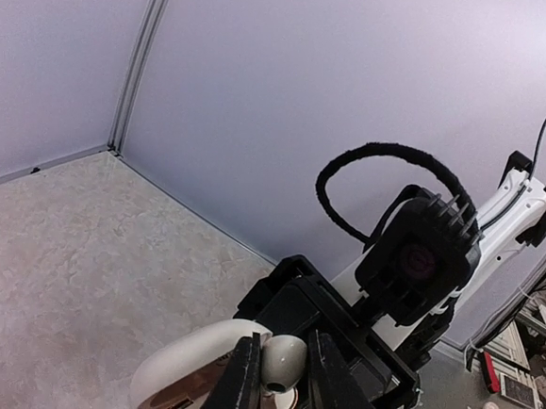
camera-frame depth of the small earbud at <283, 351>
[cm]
8.5
